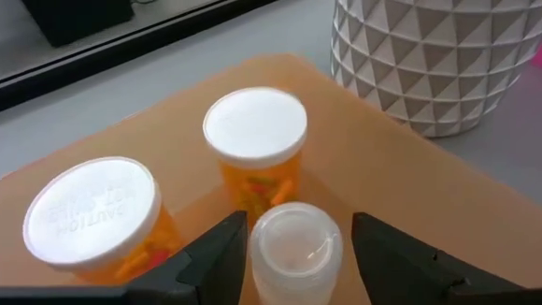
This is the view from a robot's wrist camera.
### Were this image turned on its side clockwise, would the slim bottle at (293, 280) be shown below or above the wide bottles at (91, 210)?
Below.

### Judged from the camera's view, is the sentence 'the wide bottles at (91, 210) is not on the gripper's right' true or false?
True.

